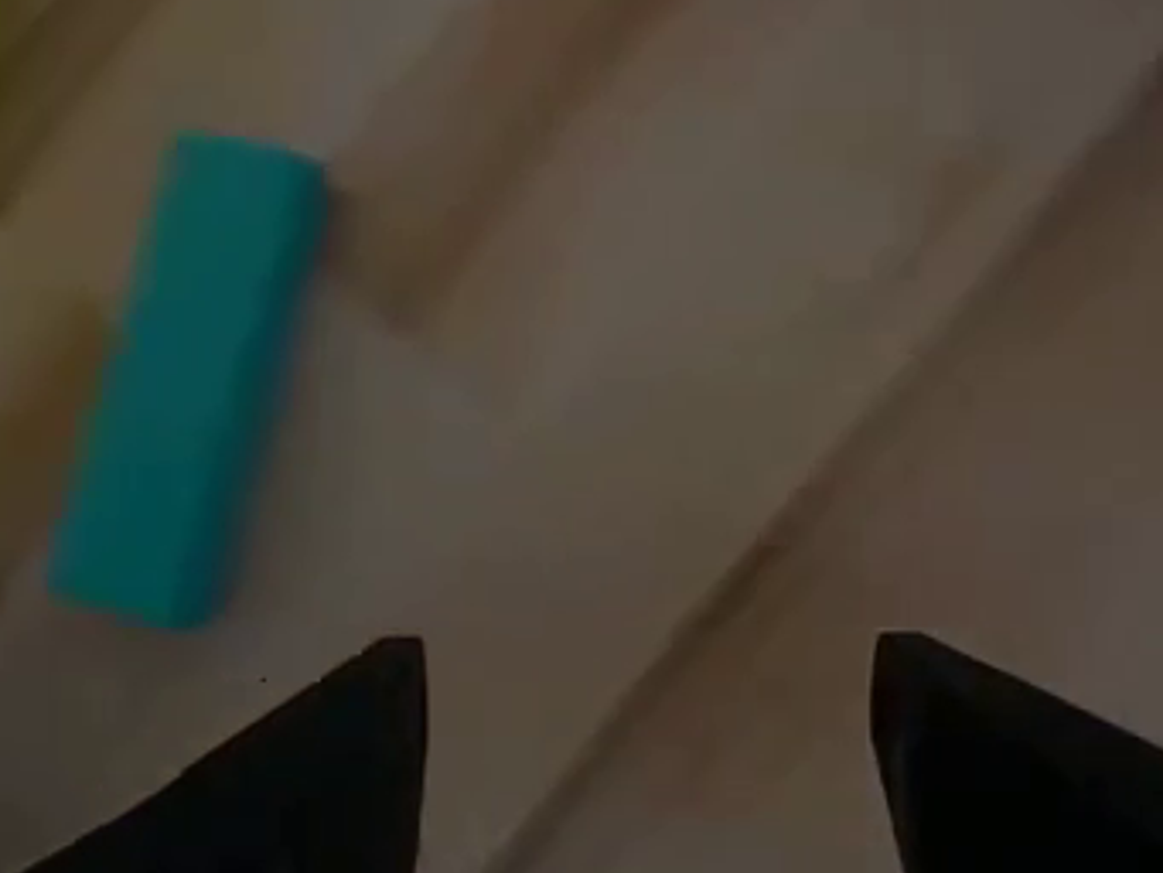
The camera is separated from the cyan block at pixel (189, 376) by 17.4 centimeters.
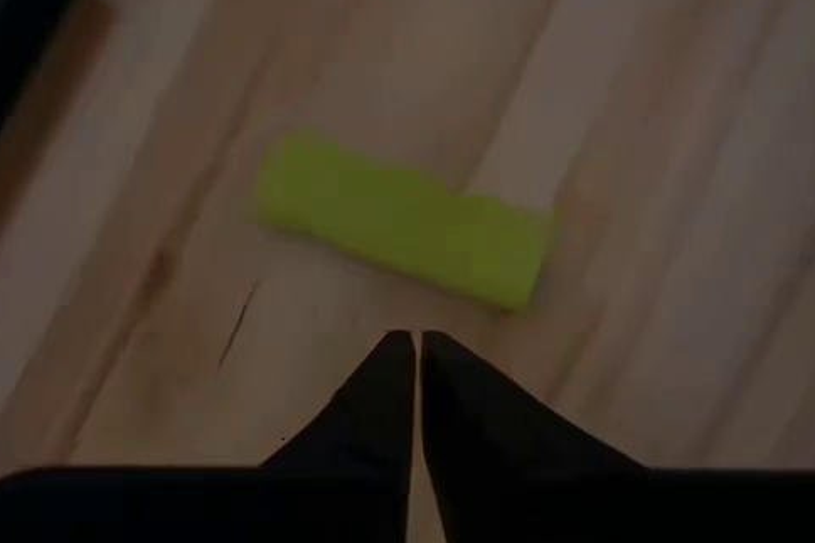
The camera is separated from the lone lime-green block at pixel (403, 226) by 14.3 centimeters.
